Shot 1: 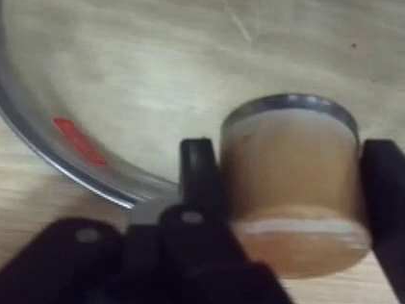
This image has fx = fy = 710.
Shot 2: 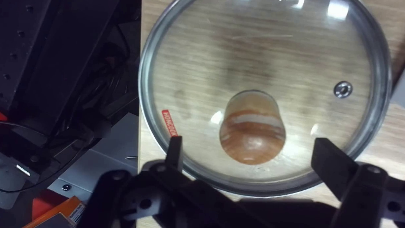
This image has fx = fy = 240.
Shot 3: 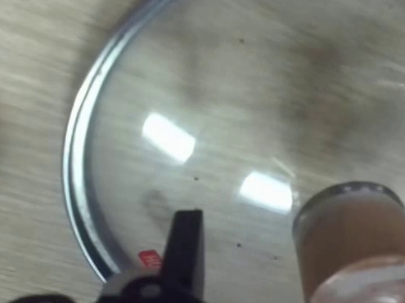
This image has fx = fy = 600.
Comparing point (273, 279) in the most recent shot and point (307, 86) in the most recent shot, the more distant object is point (273, 279) in the most recent shot.
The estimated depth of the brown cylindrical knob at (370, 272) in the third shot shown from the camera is 16 cm.
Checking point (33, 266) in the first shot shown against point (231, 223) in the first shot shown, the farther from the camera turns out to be point (231, 223) in the first shot shown.
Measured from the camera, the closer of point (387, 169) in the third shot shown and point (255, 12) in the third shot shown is point (255, 12) in the third shot shown.
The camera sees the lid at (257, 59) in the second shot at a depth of 18 cm.
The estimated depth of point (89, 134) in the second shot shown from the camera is 33 cm.
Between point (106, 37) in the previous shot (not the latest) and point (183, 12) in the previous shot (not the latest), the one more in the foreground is point (183, 12) in the previous shot (not the latest).
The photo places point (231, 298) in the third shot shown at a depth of 24 cm.
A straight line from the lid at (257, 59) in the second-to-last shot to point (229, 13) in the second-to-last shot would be 4 cm long.
